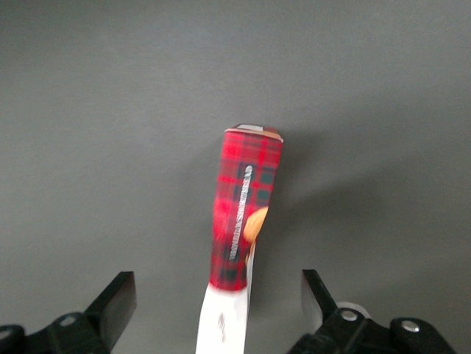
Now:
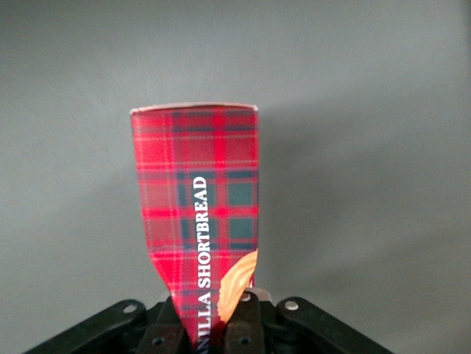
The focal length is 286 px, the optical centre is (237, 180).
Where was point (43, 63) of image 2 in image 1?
[68, 17]
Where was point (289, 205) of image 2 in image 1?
[317, 168]
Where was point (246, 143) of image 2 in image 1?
moved
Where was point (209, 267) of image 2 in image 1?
moved
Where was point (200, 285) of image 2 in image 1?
moved
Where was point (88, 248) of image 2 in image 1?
[108, 210]
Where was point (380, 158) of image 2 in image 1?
[419, 117]
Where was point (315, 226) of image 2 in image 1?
[344, 192]
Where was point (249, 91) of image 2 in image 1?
[275, 43]
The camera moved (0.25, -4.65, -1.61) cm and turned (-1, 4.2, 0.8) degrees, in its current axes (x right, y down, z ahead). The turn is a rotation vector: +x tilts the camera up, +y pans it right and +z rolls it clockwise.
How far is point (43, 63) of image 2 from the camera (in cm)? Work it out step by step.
Match in image 1: (68, 17)
Lens distortion: small
With the camera's turn undone = (68, 17) rotated by (1, -4.2, -0.8) degrees = (34, 5)
Disparity in y = 5 - 63 = -58 px
Pixels from centre = 5 - 180 = -175 px
Depth = (focal length * move down - pixels from centre * move ahead) / disparity = (286 * (-4.65) - (-175) * (-1.61)) / (-58) = (-1329.9 - 281.75) / (-58) = -1611.65 / (-58) = 27.8 cm
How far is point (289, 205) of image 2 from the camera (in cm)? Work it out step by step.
Match in image 1: (317, 168)
Lens distortion: small
With the camera's turn undone = (317, 168) rotated by (1, -4.2, -0.8) degrees = (295, 162)
Disparity in y = 162 - 205 = -43 px
Pixels from centre = 162 - 180 = -18 px
Depth = (focal length * move down - pixels from centre * move ahead) / disparity = (286 * (-4.65) - (-18) * (-1.61)) / (-43) = (-1329.9 - 28.98) / (-43) = -1358.88 / (-43) = 31.6 cm
